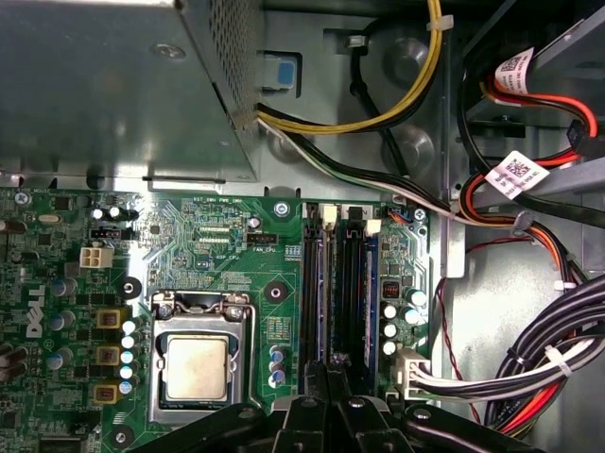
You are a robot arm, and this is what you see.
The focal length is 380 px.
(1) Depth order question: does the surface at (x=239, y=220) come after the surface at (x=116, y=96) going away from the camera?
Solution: yes
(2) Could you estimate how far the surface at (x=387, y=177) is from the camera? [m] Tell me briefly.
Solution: Approximately 0.196 m.
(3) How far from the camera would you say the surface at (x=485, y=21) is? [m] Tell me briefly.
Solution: The camera is 0.208 m from the surface at (x=485, y=21).
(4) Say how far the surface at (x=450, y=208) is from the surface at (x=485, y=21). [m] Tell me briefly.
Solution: It's about 0.113 m.
